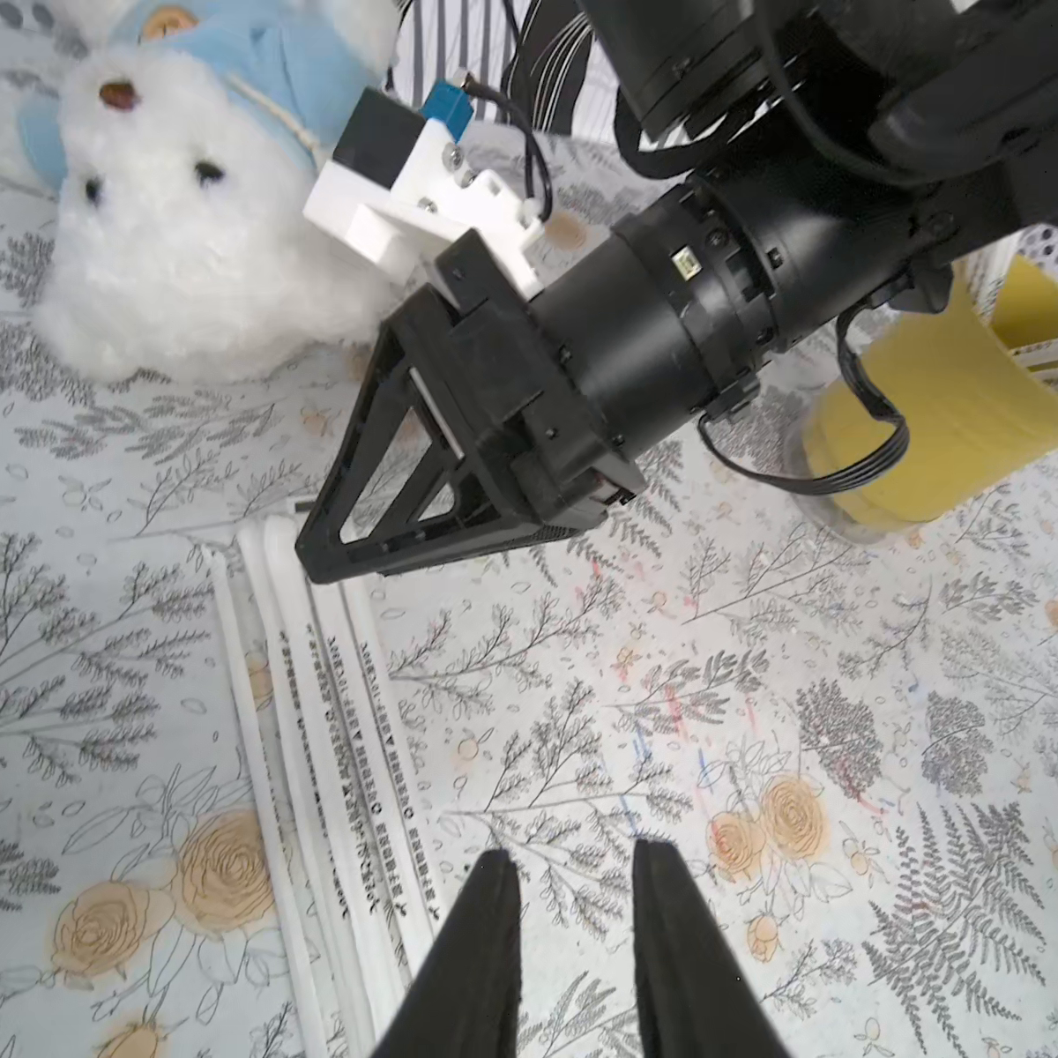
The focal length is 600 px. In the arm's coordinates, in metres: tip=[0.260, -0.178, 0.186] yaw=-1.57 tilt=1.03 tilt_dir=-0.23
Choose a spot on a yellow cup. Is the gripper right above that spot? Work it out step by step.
Yellow cup: at (985, 416)
Spot straight below the gripper: (418, 887)
Offset right in the image ~ 0.250 m
Offset up in the image ~ 0.199 m
Image right, in the arm's axes = (cos(yaw), sin(yaw)) = (cos(-1.57), sin(-1.57)) = (0.001, -1.000)
Image up, in the arm's axes = (-sin(yaw), cos(yaw)) = (1.000, 0.001)
Move = offset right * image right + offset up * image up = 0.250 * (0.001, -1.000) + 0.199 * (1.000, 0.001) = (0.199, -0.250) m
New position = tip + move = (0.260, -0.178) + (0.199, -0.250) = (0.459, -0.428) m
Length of the move = sqrt(0.199**2 + (-0.250)**2) = 0.320 m
Lined up (within 0.02 m)? 0.320 >= 0.02, so no
